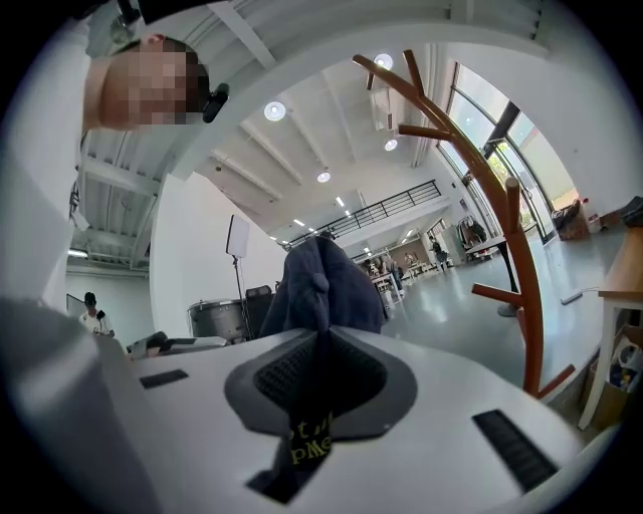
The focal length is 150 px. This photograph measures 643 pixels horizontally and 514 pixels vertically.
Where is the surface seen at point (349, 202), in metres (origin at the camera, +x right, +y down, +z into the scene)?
(1.172, -2.274, 6.461)

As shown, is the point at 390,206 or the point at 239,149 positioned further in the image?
the point at 390,206

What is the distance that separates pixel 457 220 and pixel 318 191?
5.691m

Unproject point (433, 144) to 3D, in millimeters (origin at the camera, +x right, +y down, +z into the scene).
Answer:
(3881, -3842, 3902)

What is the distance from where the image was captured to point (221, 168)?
451.4 cm

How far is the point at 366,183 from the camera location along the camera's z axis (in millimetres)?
5901

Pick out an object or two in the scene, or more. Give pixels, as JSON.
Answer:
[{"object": "coat rack", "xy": [510, 226]}]

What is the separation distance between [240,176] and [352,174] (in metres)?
4.560

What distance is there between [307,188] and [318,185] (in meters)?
0.526

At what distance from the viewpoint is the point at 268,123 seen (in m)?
3.719

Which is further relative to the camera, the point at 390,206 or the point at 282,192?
the point at 282,192

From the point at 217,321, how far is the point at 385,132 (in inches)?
262.27

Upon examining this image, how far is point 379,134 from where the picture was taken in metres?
4.338

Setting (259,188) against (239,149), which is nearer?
(239,149)

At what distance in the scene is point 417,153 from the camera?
4.453 m

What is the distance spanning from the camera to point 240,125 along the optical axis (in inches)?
138.61

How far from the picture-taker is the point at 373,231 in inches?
225.72

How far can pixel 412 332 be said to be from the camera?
5.685 ft
